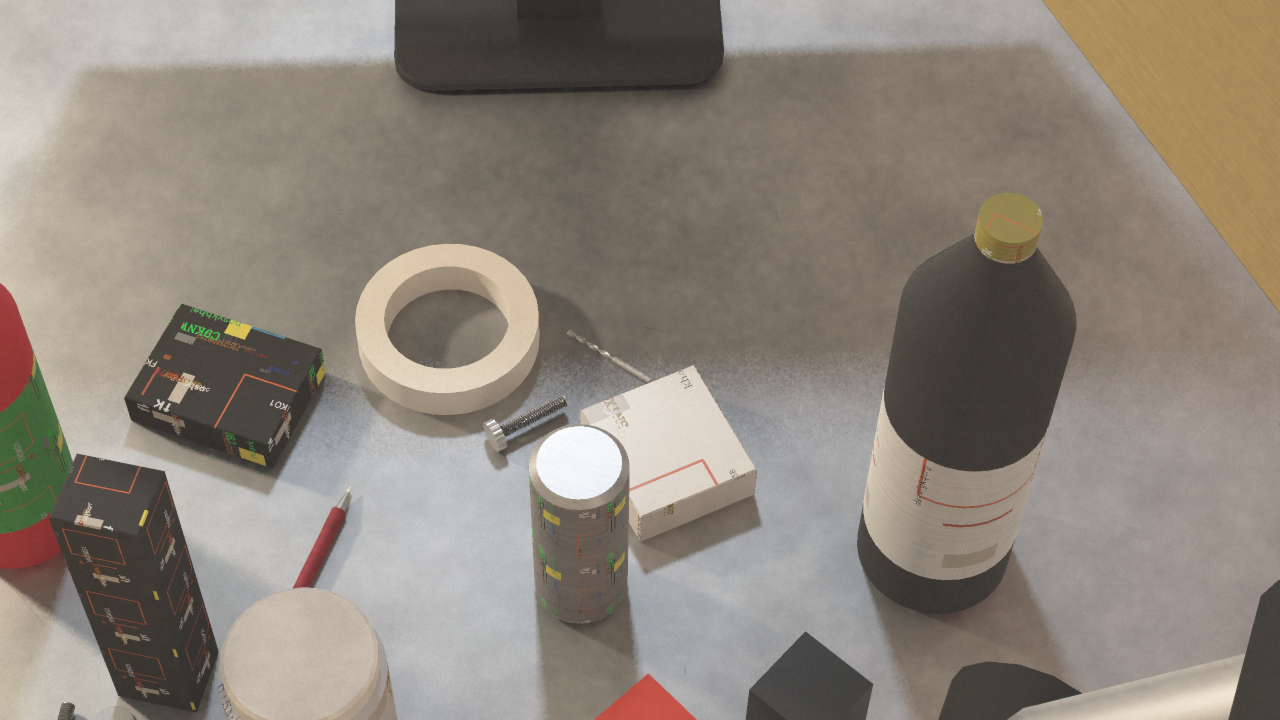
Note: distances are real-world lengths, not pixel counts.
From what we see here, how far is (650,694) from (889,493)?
0.168m

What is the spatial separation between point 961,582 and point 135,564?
45.3 centimetres

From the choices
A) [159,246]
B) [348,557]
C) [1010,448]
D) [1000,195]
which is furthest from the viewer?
[159,246]

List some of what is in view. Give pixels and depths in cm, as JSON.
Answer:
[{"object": "bottle", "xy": [965, 412], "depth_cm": 114.4}]

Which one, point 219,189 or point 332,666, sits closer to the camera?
point 332,666

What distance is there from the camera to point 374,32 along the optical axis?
1.559m

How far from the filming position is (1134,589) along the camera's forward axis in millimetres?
1326

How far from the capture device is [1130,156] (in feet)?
4.944

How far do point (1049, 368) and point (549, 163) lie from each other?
0.470m

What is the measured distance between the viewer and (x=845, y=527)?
134.7 centimetres

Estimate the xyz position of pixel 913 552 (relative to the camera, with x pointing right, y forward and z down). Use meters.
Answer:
(0.150, 1.267, 0.106)

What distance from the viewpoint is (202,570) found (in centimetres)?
132.5

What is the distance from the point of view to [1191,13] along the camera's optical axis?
282.8 centimetres

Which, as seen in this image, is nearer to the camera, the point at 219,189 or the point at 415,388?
the point at 415,388

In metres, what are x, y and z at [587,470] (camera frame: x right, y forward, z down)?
(-0.027, 1.209, 0.058)

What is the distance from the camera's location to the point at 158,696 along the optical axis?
1.267 meters

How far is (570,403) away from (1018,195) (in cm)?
38.8

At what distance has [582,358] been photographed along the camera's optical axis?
1411mm
